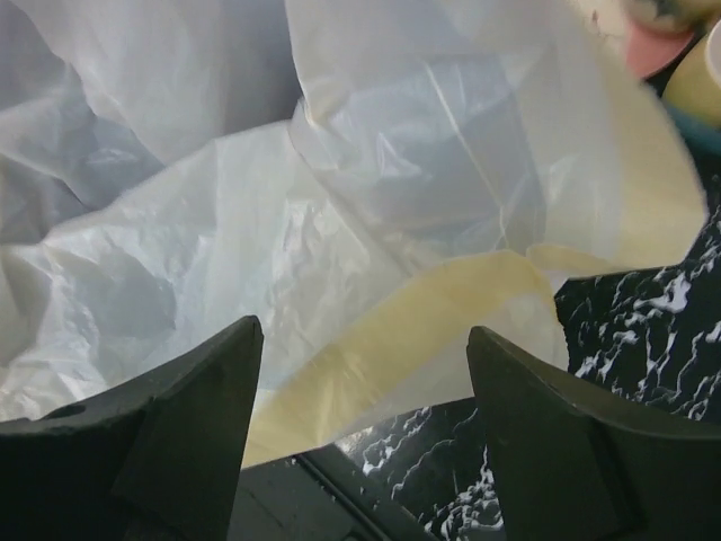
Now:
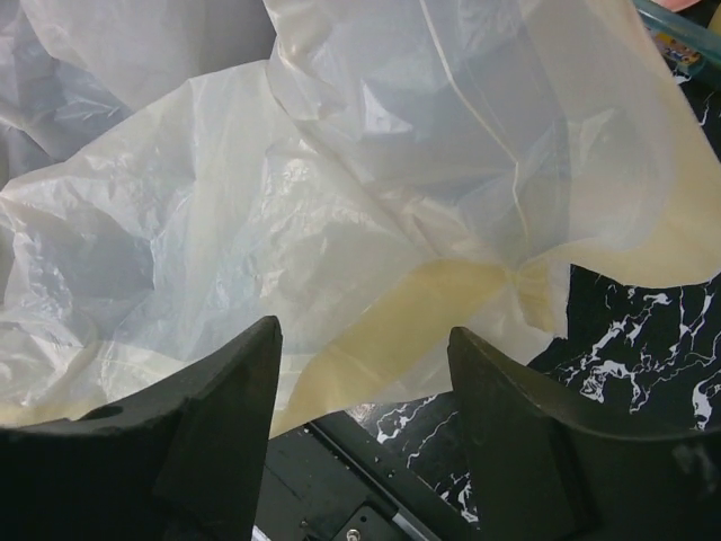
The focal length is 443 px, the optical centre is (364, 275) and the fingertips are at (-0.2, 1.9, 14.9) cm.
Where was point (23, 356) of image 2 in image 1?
[50, 393]
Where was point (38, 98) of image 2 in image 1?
[74, 147]
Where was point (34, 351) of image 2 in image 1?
[60, 388]
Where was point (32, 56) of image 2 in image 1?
[74, 113]
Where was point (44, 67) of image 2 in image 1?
[84, 120]
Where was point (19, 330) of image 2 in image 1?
[48, 369]
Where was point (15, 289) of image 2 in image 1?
[49, 328]
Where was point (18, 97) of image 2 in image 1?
[57, 147]
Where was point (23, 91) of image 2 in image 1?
[61, 142]
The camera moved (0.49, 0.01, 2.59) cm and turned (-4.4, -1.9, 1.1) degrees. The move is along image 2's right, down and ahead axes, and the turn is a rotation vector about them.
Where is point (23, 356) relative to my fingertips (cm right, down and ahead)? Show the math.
In image 1: (50, 393)
Lens distortion: small
With the camera's turn undone = (50, 393) rotated by (4.4, 1.9, -1.1) degrees = (79, 361)
Shift in x = 79 − 23 = 56 px
Pixels from centre = 79 − 364 = -285 px
Depth = (focal length × move right − pixels from centre × move ahead) ÷ shift = (443 × 0.49 − (-285) × 2.59) ÷ 56 = (217.07 − (-738.15)) ÷ 56 = 955.22 ÷ 56 = 17.1 cm
Right of the camera ≈ -13.4 cm
Down from the camera ≈ 3.2 cm
From the fingertips = (right, down, depth) − fingertips = (-13.4, 3.2, 17.1) − (-0.2, 1.9, 14.9) = (-13.2, 1.3, 2.2) cm
Would the fingertips close on that exact spot? no
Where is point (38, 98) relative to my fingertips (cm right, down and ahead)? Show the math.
In image 1: (74, 147)
Lens distortion: small
With the camera's turn undone = (74, 147) rotated by (4.4, 1.9, -1.1) degrees = (85, 118)
Shift in x = 85 − 38 = 47 px
Pixels from centre = 85 − 364 = -279 px
Depth = (focal length × move right − pixels from centre × move ahead) ÷ shift = (443 × 0.49 − (-279) × 2.59) ÷ 47 = (217.07 − (-722.61)) ÷ 47 = 939.68 ÷ 47 = 20.0 cm
Right of the camera ≈ -15.0 cm
Down from the camera ≈ -8.1 cm
From the fingertips = (right, down, depth) − fingertips = (-15.0, -8.1, 20.0) − (-0.2, 1.9, 14.9) = (-14.8, -10.0, 5.1) cm
Would the fingertips close on that exact spot? no
